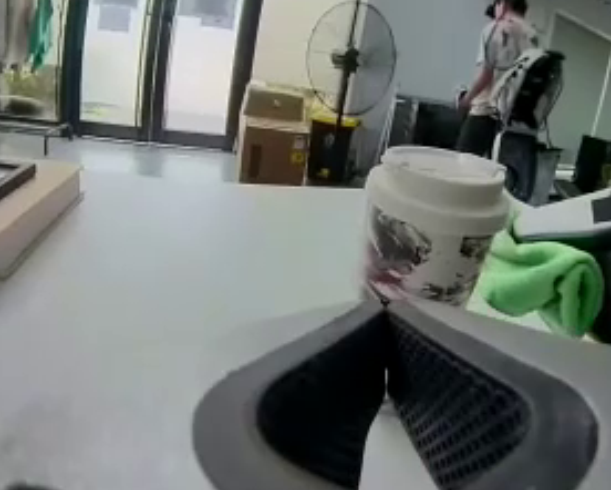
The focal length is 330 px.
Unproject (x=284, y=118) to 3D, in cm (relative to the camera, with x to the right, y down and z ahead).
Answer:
(-19.5, -99.5, 257.7)

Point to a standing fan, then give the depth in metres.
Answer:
(353, 49), 1.956 metres

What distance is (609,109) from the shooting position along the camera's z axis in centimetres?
338.6

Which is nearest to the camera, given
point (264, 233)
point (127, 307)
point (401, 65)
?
point (127, 307)

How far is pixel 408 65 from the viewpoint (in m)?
2.647

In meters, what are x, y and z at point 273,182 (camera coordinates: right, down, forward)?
(-0.243, -0.446, 2.472)

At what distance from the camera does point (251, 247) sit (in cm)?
44.5

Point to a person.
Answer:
(503, 45)

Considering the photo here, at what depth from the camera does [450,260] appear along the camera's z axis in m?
0.169

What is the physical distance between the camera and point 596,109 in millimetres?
3351

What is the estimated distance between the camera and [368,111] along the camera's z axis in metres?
2.545

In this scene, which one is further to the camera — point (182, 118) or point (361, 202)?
point (182, 118)

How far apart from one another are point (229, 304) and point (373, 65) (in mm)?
2555

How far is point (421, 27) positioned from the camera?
2475 mm

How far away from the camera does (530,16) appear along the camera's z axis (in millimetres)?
2496

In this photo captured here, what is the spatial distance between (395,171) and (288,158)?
2298 mm

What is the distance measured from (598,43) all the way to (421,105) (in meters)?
3.468

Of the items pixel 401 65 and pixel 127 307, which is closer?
pixel 127 307

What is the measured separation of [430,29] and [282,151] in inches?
72.93
